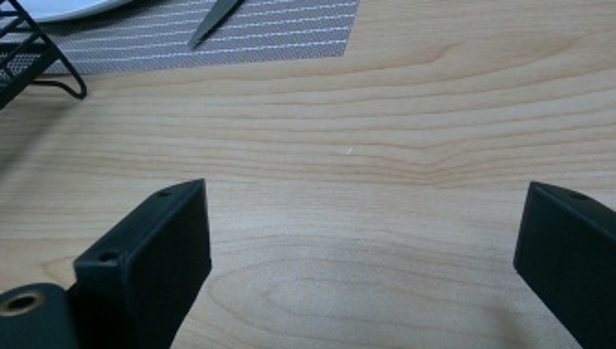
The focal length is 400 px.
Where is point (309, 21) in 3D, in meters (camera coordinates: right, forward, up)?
(0.001, 0.231, 0.088)

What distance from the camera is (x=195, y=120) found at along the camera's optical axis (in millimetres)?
199

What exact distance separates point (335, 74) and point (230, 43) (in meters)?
0.078

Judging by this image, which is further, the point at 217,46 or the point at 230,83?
the point at 217,46

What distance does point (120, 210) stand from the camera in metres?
0.172

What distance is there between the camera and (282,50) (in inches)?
8.61

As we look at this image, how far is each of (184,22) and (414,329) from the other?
0.242 metres

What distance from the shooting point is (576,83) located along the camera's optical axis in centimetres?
15.2

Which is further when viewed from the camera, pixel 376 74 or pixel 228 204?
pixel 376 74

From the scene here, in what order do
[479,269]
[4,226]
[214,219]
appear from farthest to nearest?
[4,226]
[214,219]
[479,269]

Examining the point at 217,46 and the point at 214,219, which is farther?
the point at 217,46

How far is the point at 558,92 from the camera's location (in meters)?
0.151

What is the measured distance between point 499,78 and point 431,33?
47mm

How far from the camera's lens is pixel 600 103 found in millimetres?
143

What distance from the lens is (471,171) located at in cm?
13.9

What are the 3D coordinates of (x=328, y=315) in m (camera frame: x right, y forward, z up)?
(0.006, 0.119, -0.043)

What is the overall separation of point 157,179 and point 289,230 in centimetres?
7.2

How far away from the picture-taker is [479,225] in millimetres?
125

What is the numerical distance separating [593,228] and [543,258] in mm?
17

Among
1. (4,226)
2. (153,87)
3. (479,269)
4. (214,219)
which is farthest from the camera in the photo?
(153,87)

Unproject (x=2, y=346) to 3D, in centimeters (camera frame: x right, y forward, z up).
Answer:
(-3.9, 5.1, -2.2)

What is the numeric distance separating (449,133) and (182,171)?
0.113 metres

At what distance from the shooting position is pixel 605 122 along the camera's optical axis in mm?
137
